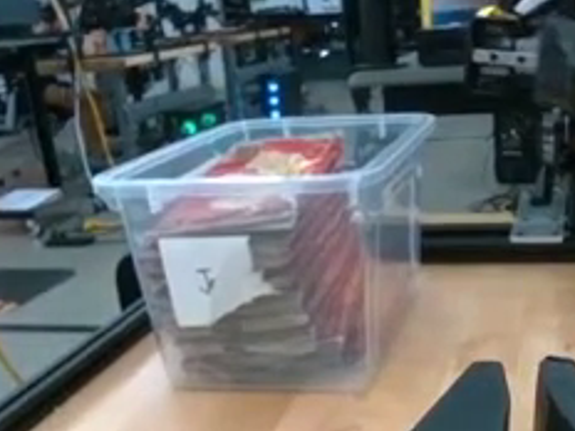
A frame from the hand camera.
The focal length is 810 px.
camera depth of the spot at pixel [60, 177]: 485.4 centimeters.
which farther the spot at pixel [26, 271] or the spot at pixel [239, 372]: The spot at pixel [26, 271].
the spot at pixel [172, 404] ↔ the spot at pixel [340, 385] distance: 11.1 centimeters.
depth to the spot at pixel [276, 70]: 524.1 centimeters.
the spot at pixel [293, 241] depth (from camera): 49.6 centimeters.
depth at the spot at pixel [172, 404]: 54.5 centimeters.
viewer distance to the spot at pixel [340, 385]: 52.8 centimeters.
